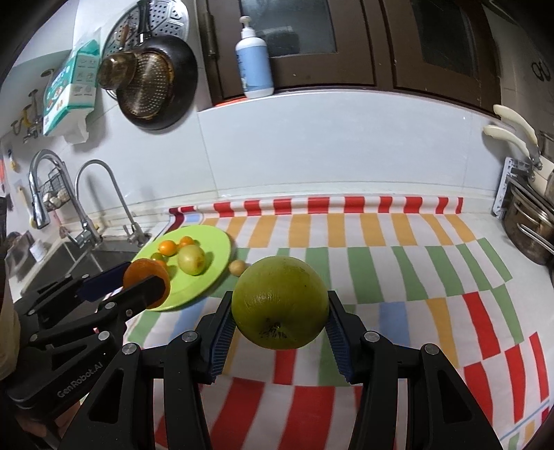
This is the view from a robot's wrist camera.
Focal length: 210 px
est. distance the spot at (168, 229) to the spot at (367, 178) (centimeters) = 48.4
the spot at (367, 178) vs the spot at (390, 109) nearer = spot at (390, 109)
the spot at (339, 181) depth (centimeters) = 42.0
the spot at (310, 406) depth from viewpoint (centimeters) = 16.3
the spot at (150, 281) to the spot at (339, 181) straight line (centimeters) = 39.1
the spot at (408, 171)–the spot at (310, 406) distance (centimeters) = 44.6
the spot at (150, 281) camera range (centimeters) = 12.9
